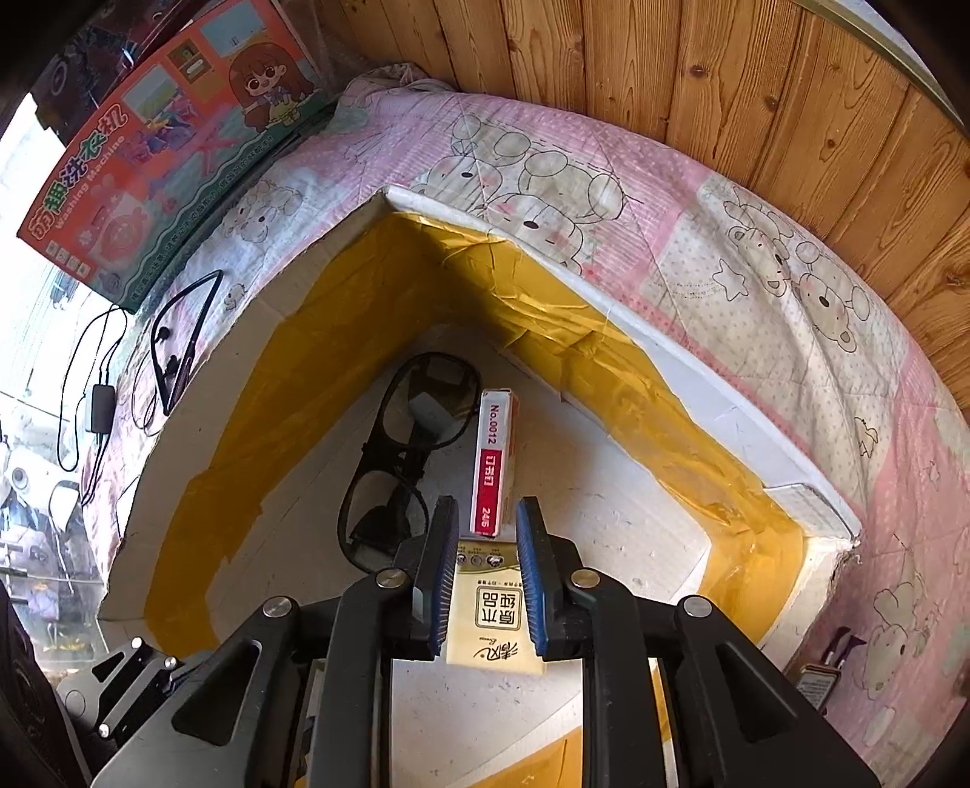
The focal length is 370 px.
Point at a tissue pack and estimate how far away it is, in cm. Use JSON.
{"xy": [491, 613], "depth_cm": 16.6}
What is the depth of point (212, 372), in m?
0.129
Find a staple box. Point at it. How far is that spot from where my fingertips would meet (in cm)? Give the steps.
Where the fingertips would meet: at (488, 514), depth ≈ 12.9 cm
Staple box: at (493, 461), depth ≈ 17.0 cm
Forward = object depth − fingertip depth = 17.0 − 12.9 = 4.1 cm
Right of the fingertips ≈ 0.3 cm
Down from the fingertips ≈ -1.3 cm
Distance = √(forward² + right² + down²) = √(4.1² + 0.3² + (-1.3)²) = 4.3 cm
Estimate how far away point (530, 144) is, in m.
0.279
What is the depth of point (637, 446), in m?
0.171
